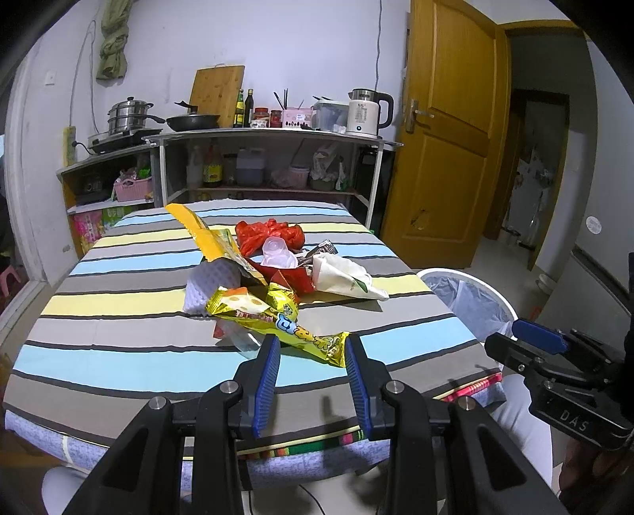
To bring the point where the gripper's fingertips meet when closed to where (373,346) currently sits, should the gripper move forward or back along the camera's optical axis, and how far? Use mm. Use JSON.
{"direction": "forward", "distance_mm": 102}

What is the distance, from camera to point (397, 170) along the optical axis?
1103mm

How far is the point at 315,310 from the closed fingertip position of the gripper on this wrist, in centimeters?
14.2

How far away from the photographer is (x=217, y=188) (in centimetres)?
121.8

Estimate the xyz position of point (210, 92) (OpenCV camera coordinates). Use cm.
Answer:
(-59.6, -105.6, 100.3)

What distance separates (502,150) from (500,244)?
5.308 feet

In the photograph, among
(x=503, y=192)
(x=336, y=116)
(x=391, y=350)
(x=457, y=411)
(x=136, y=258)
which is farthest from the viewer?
(x=503, y=192)

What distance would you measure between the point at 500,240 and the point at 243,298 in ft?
10.81

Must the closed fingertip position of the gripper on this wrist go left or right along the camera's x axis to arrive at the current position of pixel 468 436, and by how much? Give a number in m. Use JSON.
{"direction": "right", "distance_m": 0.046}

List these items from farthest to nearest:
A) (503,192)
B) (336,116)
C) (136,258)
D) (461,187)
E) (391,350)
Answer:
1. (503,192)
2. (461,187)
3. (336,116)
4. (136,258)
5. (391,350)

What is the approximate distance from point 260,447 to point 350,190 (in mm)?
1389

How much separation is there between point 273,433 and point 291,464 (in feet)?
0.09

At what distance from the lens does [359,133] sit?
0.92 m

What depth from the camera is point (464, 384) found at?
18.8 cm

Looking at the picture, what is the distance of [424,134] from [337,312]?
119.7cm

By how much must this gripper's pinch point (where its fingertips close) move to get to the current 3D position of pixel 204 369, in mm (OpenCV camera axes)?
(-96, 45, 56)

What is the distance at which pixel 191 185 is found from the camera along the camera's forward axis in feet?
3.89

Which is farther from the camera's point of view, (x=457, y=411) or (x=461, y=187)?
(x=461, y=187)

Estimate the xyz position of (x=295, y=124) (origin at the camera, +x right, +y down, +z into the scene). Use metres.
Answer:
(-0.090, -0.742, 1.013)

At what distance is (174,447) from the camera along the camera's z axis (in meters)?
0.05

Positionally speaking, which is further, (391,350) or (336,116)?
(336,116)

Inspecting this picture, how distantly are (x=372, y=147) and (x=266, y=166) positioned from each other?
2.220ft

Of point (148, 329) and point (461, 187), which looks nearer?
point (148, 329)

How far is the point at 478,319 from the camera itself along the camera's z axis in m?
0.45

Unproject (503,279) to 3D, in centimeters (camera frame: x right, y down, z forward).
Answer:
(152.7, 1.9, 153.9)

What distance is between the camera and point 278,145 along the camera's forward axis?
1297 millimetres

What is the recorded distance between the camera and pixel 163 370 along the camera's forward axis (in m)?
0.17
